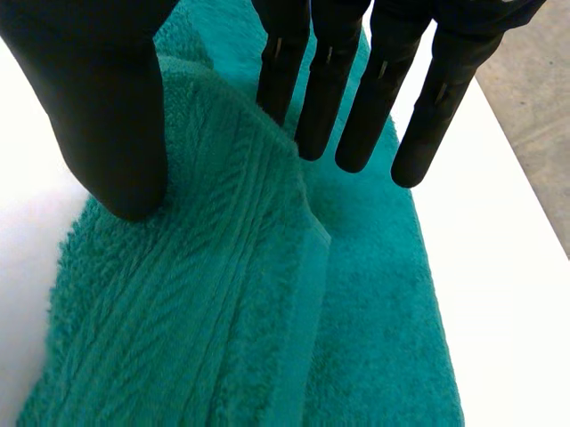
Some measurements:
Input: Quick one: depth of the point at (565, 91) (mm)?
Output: 467 mm
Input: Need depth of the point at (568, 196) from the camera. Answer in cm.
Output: 45.7 cm
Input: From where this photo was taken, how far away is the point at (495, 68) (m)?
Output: 0.541 m
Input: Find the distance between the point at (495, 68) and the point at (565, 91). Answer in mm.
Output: 108 mm
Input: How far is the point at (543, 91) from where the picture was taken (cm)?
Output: 48.8 cm
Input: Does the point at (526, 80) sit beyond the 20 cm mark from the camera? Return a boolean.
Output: true
